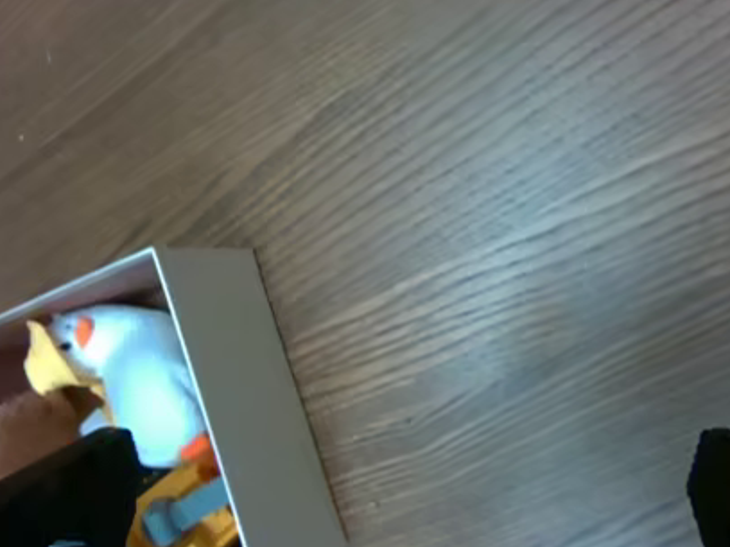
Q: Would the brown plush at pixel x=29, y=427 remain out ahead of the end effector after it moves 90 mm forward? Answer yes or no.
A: yes
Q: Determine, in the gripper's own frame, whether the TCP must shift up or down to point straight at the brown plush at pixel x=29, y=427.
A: down
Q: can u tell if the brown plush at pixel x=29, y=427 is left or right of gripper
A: left
